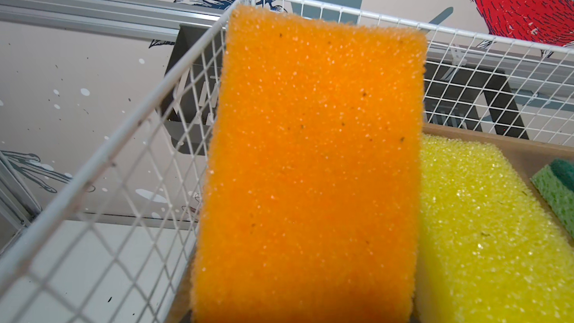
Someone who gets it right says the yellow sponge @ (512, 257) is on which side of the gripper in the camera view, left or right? Right
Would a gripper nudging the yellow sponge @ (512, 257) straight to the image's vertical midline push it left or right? Left
